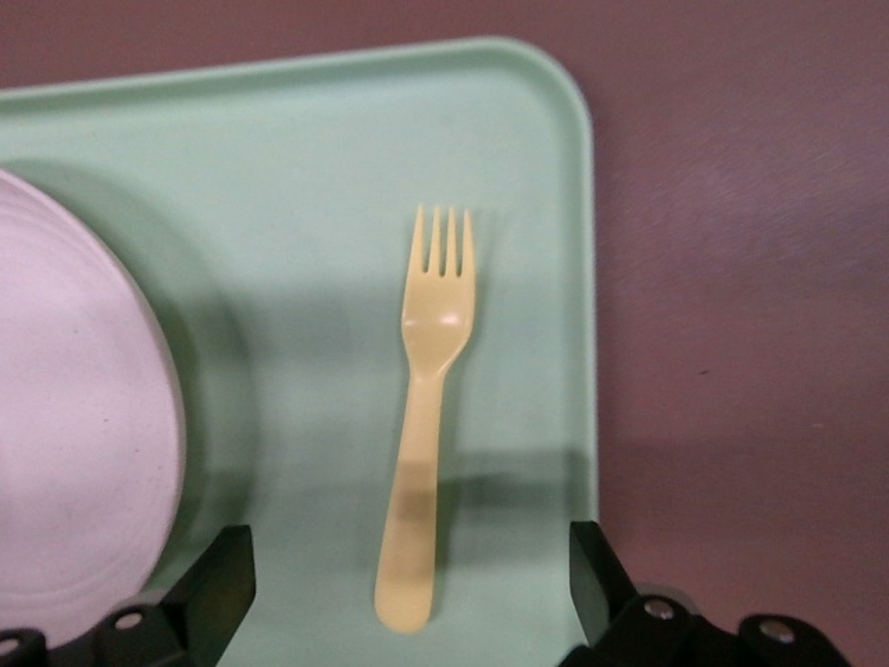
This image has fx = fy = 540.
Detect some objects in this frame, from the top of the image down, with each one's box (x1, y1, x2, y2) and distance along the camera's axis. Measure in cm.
- light green tray: [0, 39, 596, 667], 19.6 cm
- pink plate: [0, 171, 183, 645], 21.5 cm
- yellow plastic fork: [375, 207, 475, 634], 18.7 cm

